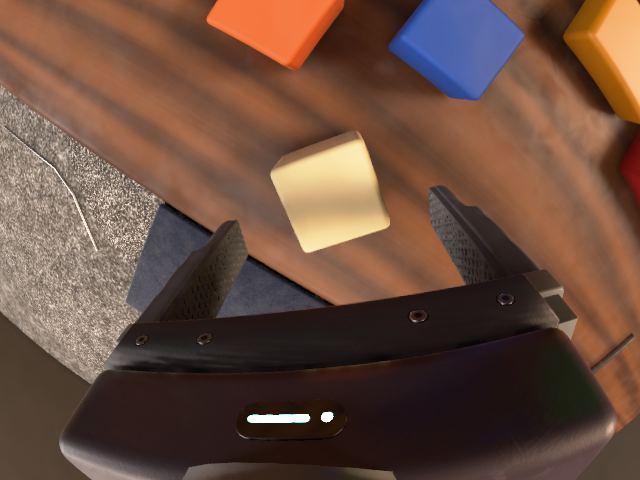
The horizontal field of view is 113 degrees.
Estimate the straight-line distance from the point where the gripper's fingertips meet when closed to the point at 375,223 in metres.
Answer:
0.03

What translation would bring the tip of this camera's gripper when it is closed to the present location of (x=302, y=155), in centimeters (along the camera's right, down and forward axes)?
(-1.9, -4.2, 1.0)

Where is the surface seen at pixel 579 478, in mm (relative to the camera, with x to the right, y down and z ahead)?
(1592, 1463, 1144)

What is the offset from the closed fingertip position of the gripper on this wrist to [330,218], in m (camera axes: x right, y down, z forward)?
(-0.002, -0.003, 0.015)

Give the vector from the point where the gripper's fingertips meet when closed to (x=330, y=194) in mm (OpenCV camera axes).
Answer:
(-2, -17, 8)

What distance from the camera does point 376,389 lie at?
5.1cm

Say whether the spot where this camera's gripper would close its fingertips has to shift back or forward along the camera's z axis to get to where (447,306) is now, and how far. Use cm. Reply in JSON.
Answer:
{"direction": "back", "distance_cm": 11.8}

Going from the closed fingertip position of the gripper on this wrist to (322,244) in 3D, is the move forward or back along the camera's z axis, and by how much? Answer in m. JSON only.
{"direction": "forward", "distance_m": 0.023}

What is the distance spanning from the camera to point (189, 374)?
6.3cm

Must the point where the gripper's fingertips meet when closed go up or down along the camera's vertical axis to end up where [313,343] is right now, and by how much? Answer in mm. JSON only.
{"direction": "down", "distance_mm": 32}

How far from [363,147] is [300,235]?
0.222ft

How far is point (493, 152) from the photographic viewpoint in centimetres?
22.2

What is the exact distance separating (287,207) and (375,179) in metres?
0.06

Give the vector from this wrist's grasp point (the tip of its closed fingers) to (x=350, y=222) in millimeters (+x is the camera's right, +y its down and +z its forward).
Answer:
(11, -1, 15)

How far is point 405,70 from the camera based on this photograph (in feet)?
0.66

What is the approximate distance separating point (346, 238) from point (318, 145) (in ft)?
0.21

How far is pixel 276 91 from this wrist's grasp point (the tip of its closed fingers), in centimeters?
10.6

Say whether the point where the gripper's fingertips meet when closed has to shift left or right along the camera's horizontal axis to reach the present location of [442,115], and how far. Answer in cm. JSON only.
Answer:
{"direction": "right", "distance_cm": 8.1}

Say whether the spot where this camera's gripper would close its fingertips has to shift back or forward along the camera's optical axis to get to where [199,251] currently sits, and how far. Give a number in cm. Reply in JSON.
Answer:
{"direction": "back", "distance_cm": 3.3}

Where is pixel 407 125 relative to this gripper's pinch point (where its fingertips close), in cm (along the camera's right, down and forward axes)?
(5.5, -7.2, 3.4)
